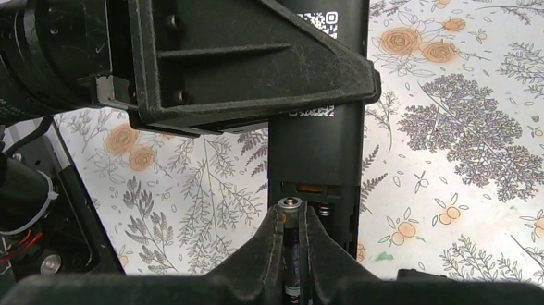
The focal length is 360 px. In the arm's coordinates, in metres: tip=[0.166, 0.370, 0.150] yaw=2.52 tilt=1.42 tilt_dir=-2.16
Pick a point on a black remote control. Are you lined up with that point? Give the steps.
Black remote control: at (317, 147)
Spot straight below the gripper: (293, 215)
Offset right in the picture ≈ 0.015 m
Offset up in the picture ≈ 0.019 m
Picture right, in the arm's axes = (cos(yaw), sin(yaw)) = (cos(2.52), sin(2.52)) = (-0.813, 0.582)
Picture up, in the arm's axes = (-sin(yaw), cos(yaw)) = (-0.582, -0.813)
Move = offset right × picture right + offset up × picture up = 0.015 × (-0.813, 0.582) + 0.019 × (-0.582, -0.813) = (-0.023, -0.007) m
Goal = tip + move = (0.166, 0.370) + (-0.023, -0.007) = (0.143, 0.363) m
Distance to move = √((-0.023)² + (-0.007)²) = 0.024 m
Lined up (within 0.02 m)? 0.024 ≥ 0.02, so no
